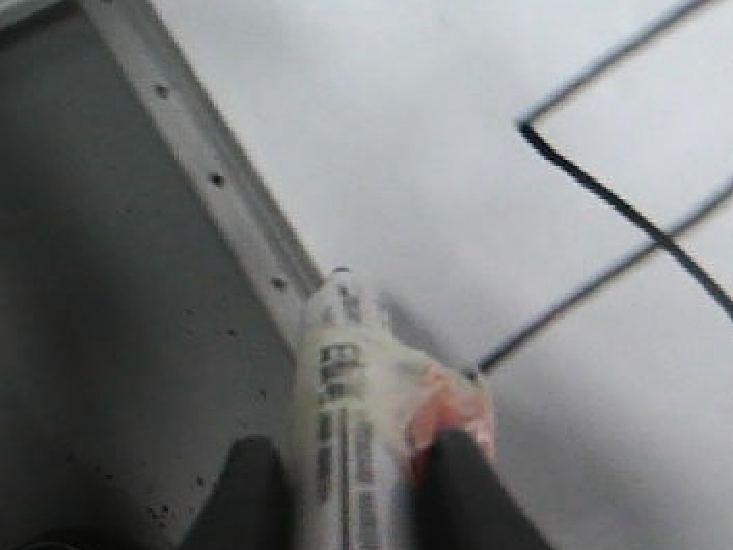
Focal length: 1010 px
Q1. what depth is pixel (478,353) at
Give it in mm.
A1. 221 mm

Q2. Which one's nearer, pixel (372,528) or pixel (343,81)?
A2. Pixel (372,528)

Q3. Give the depth of pixel (607,414) relative to the camera. Give it in mm.
A3. 203 mm

Q4. Estimate how far from the lens pixel (630,84) is. Give it in mm.
A4. 192 mm

